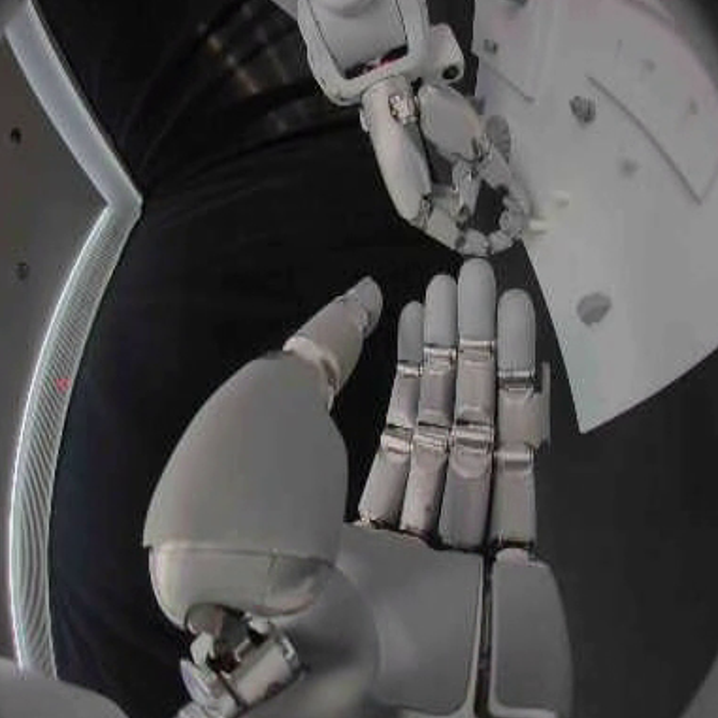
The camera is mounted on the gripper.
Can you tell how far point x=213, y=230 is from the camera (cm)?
103.8 centimetres from the camera.
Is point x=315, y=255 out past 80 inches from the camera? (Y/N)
N
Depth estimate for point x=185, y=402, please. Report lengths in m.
Somewhere near 0.689 metres.
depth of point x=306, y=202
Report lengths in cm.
Its depth is about 104.7 centimetres.
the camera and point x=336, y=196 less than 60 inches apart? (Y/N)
Y
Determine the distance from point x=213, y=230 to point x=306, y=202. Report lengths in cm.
About 45.0 centimetres, straight-line.
